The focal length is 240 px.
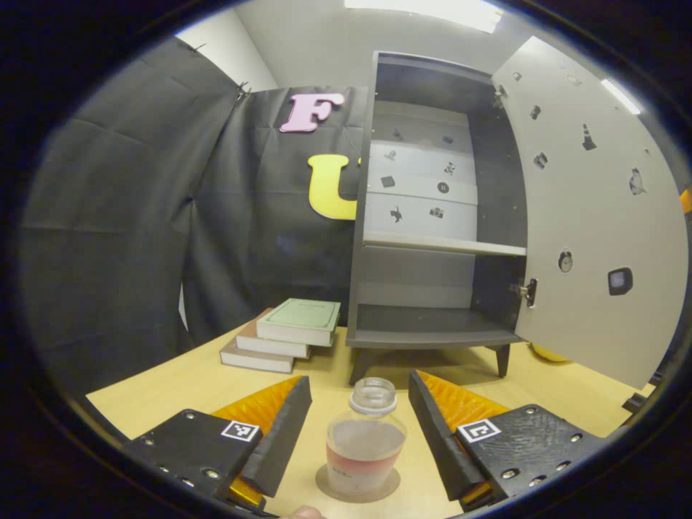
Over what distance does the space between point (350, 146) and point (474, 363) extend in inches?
41.34

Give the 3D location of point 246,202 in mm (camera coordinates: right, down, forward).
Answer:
(-433, -278, 902)

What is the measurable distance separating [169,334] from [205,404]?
0.633 m

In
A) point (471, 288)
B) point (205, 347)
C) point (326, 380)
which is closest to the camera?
point (326, 380)

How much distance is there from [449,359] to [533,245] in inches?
16.16

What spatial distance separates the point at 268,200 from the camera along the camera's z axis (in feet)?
2.963

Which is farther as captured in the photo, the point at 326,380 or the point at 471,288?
the point at 471,288

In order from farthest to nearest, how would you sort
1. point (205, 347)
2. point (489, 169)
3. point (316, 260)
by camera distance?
point (316, 260), point (489, 169), point (205, 347)

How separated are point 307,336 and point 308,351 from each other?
56mm

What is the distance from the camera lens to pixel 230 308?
2.900 feet

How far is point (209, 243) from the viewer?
2.919 ft

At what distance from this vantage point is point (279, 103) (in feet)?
3.079

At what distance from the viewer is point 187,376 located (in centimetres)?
34.9

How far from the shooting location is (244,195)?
902mm

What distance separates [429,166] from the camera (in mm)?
697

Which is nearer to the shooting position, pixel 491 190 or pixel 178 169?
pixel 491 190

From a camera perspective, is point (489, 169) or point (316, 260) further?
point (316, 260)

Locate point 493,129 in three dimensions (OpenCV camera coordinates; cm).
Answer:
(45.6, -47.4, 50.1)

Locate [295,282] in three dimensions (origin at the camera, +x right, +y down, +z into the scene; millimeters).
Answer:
(-200, 102, 896)

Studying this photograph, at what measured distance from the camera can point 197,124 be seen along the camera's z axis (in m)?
0.755

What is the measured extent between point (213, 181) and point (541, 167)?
47.40 inches

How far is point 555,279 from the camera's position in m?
0.290

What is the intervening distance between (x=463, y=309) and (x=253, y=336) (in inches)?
24.13
